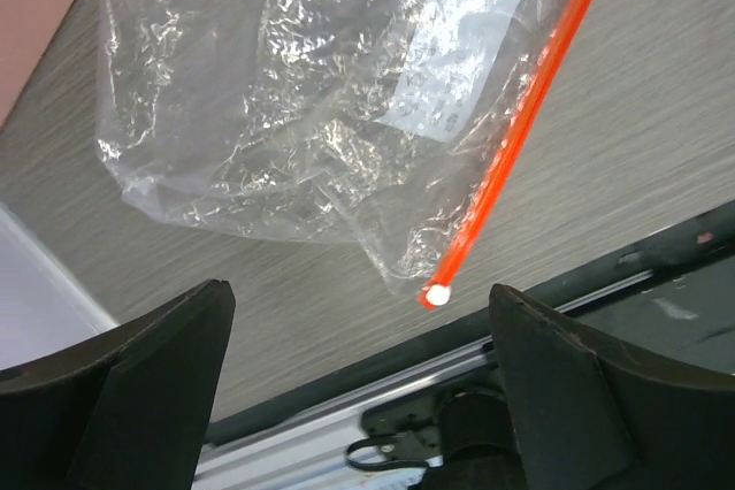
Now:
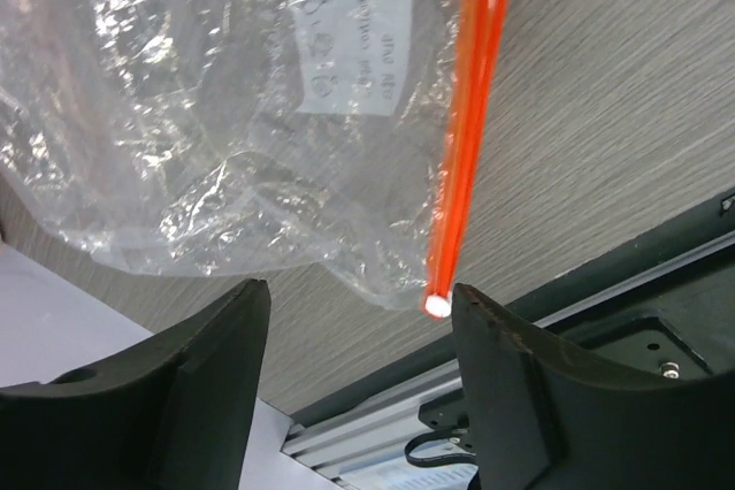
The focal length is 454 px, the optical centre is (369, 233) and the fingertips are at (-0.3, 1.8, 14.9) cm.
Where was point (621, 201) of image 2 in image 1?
[571, 240]
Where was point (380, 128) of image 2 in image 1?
[434, 149]
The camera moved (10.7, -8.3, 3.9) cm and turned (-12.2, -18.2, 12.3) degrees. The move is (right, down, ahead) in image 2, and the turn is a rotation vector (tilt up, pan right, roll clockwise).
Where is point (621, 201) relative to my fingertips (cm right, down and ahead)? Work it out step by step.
Same point in image 1: (571, 240)
Lens distortion: small
Without the rotation = (571, 240) rotated by (12.2, 18.2, -12.3) degrees = (775, 58)
Parallax in x = 775 - 621 = 154 px
Pixels from centre = 775 - 369 = 406 px
Depth = (focal length * move right - pixels from centre * move ahead) / parallax = (454 * 10.7 - 406 * 3.9) / 154 = (4857.8 - 1583.4) / 154 = 3274.4 / 154 = 21.3 cm
Right of the camera: about 12.0 cm
Down from the camera: about -1.5 cm
Offset = (right, down, depth) - fingertips = (12.0, -1.5, 21.3) - (-0.3, 1.8, 14.9) = (12.3, -3.3, 6.4) cm
Is that point where the fingertips would close? no
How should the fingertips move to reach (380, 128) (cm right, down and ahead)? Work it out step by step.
Same point in image 1: (434, 149)
Lens distortion: small
Without the rotation = (434, 149) rotated by (12.2, 18.2, -12.3) degrees = (569, -3)
Parallax in x = 569 - 380 = 189 px
Pixels from centre = 569 - 369 = 200 px
Depth = (focal length * move right - pixels from centre * move ahead) / parallax = (454 * 10.7 - 200 * 3.9) / 189 = (4857.8 - 780) / 189 = 4077.8 / 189 = 21.6 cm
Right of the camera = (x - centre x) * depth / focal length = (380 - 369) * 21.6 / 454 = 0.5 cm
Down from the camera = (y - centre y) * depth / focal length = (128 - 233) * 21.6 / 454 = -5.0 cm
Offset = (right, down, depth) - fingertips = (0.5, -5.0, 21.6) - (-0.3, 1.8, 14.9) = (0.8, -6.8, 6.7) cm
Is that point where the fingertips would close? no
